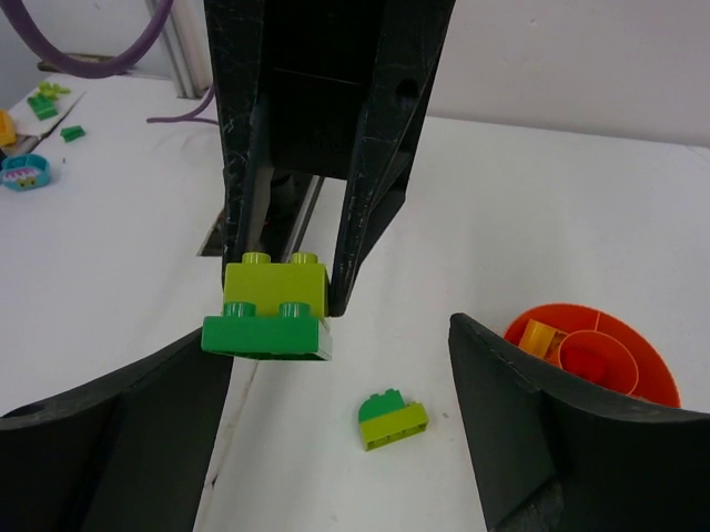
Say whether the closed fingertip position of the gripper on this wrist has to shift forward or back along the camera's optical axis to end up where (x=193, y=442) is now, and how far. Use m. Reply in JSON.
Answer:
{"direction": "back", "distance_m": 0.038}

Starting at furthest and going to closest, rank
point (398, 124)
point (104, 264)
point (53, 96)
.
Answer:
point (53, 96)
point (104, 264)
point (398, 124)

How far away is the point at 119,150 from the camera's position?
2.348ft

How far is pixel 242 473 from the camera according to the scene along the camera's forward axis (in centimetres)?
41.1

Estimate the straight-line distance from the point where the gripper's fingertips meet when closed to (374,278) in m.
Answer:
0.40

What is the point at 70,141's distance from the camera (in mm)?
731

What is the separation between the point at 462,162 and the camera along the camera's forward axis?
27.20 inches

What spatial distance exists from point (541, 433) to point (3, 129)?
0.90 metres

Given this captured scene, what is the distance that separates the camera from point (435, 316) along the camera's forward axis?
1.695 ft

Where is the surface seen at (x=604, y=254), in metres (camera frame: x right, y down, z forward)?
(0.324, -0.019, 0.571)

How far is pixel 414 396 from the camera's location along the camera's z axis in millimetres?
457

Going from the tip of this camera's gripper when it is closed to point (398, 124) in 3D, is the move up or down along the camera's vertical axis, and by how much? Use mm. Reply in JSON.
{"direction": "up", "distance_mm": 69}

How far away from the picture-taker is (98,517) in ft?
0.24

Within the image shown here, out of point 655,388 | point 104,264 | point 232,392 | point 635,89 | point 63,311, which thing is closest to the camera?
point 655,388

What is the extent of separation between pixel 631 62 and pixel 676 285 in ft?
1.14

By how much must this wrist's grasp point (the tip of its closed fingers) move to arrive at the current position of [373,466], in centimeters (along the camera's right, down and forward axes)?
(2.0, 16.8, 26.5)

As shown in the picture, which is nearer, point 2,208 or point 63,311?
point 63,311

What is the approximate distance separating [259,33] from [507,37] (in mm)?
637

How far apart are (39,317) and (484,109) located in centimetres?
72.6

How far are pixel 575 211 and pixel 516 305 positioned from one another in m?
0.20

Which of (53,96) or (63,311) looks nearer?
(63,311)

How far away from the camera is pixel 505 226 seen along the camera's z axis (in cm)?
60.5

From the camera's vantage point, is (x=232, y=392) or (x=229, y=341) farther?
(x=232, y=392)

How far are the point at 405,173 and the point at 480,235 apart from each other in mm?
421

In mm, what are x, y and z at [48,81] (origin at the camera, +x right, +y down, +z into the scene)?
(-581, -353, 814)

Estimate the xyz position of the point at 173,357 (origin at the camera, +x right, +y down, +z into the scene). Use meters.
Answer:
(-0.044, 0.021, 0.105)

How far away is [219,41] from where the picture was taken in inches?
5.73
